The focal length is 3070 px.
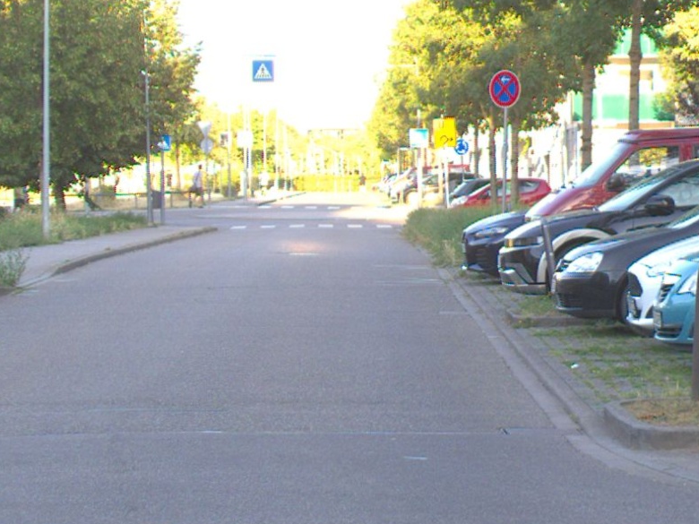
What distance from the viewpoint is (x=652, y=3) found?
42969mm

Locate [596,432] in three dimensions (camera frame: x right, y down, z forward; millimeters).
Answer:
(1543, 1053, 19163)

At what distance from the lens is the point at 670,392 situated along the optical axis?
21.8m

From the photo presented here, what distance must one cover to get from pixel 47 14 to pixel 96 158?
4.01 metres

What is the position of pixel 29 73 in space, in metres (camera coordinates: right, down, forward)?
(-7.90, -4.63, 76.08)

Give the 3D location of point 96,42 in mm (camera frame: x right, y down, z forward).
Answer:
(-6375, -5494, 77509)

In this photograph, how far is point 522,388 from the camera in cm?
2297

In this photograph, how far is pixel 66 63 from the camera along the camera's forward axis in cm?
7623

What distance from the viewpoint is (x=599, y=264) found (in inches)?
1108

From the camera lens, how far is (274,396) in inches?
858

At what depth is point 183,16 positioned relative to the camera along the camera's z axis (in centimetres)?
7789

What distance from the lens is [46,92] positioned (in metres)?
76.4

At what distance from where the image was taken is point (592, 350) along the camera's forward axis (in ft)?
87.6
